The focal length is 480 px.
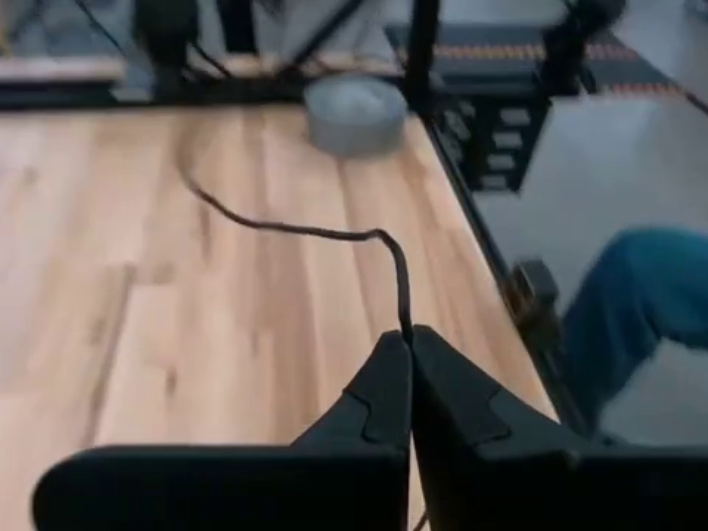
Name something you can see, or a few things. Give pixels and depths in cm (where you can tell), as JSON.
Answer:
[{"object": "tape roll", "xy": [354, 112], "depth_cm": 63.3}, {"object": "cord", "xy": [311, 230]}]

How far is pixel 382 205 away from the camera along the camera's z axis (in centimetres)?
57.6

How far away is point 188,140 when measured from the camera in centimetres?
64.7

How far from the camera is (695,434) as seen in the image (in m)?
1.156

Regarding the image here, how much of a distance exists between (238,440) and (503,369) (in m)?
0.234

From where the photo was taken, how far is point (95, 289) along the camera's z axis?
46.1cm

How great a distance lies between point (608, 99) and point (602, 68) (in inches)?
13.40

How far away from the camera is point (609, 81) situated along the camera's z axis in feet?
8.307

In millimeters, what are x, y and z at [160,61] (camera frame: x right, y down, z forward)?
(-271, -286, 669)

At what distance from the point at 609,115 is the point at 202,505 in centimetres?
269.7

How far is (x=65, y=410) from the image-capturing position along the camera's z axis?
0.375 meters

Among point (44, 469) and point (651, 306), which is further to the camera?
point (651, 306)

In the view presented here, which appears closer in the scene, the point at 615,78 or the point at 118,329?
the point at 118,329

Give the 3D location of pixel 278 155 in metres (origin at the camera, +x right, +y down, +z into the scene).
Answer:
(-0.101, -0.145, 0.635)

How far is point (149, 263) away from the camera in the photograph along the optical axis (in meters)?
0.489

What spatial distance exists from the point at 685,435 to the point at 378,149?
3.611ft

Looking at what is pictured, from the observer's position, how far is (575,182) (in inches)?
74.77

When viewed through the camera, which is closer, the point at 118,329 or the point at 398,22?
the point at 118,329
